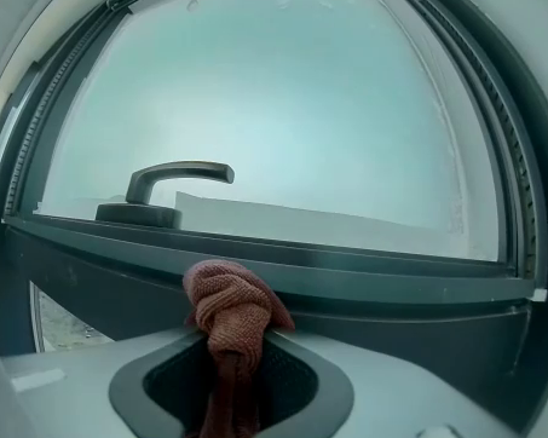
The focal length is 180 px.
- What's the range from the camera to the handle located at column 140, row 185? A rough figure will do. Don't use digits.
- Sixteen centimetres.
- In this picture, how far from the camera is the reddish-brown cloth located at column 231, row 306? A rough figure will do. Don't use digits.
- Eight centimetres.
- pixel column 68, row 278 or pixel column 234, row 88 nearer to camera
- Pixel column 68, row 278.
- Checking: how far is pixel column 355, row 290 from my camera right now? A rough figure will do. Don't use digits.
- Ten centimetres.
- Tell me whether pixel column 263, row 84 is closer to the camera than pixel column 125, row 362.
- No.
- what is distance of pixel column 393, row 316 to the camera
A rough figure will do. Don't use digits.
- Ten centimetres.
